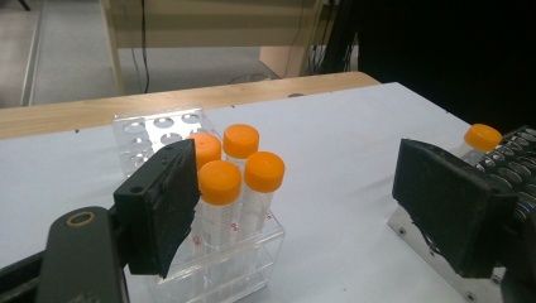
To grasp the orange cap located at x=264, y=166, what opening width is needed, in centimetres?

About 2.0 cm.

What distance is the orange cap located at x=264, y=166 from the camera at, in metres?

About 0.141 m.

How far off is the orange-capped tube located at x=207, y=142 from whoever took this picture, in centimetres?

About 14.7 cm.

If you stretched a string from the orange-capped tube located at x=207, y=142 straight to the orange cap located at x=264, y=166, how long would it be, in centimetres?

About 3.3 cm.

